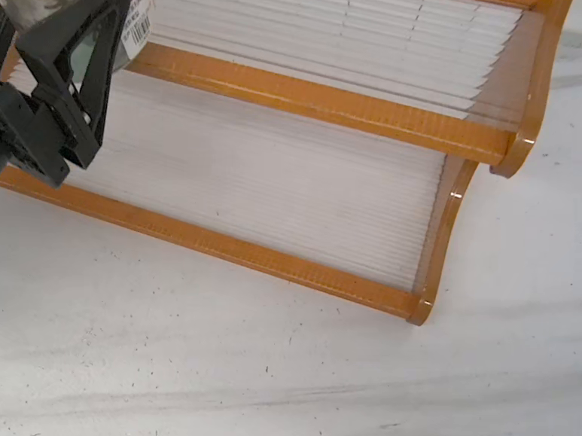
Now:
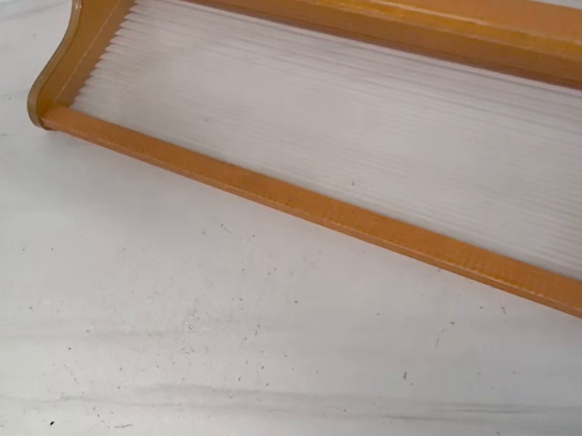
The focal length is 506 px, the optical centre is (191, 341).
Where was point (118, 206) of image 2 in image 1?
[17, 240]
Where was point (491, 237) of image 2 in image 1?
[327, 254]
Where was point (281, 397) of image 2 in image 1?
[168, 397]
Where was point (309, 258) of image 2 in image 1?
[186, 278]
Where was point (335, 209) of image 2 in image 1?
[204, 236]
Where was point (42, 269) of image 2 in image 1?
out of view
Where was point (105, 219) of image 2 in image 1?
[5, 252]
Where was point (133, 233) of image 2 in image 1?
[32, 263]
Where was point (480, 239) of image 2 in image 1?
[319, 256]
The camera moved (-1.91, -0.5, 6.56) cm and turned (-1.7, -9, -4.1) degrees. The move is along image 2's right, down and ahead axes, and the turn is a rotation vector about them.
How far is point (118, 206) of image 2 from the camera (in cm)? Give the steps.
Same point in image 1: (17, 240)
Lens distortion: small, but non-square pixels can throw off triangulation
Depth ≈ 44.6 cm
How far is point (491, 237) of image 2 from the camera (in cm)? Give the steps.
Same point in image 1: (327, 254)
Lens distortion: small, but non-square pixels can throw off triangulation
Depth ≈ 37.1 cm
